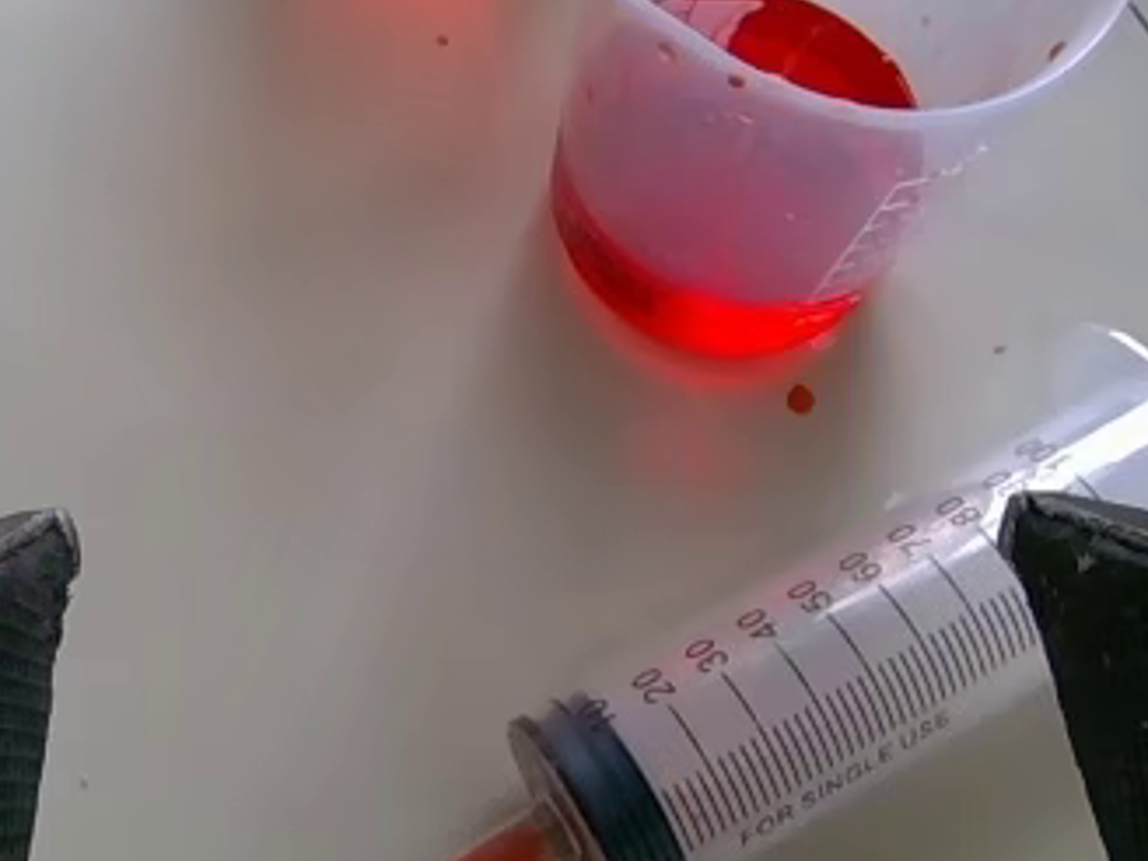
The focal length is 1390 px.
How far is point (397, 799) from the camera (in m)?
0.235
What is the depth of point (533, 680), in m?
0.242
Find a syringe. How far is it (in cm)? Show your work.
Position in the image: (803, 691)
Endpoints: (793, 568), (918, 758)
Size in pixels = √((918 - 793)² + (758 - 568)²) = 227 px
True size ≈ 3.5 cm
Depth = focal length × true size / size in pixels = 1390 × 3.5 / 227 = 21.4 cm
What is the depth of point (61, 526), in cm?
10.1
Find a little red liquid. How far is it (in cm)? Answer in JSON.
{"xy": [754, 201], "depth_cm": 21.9}
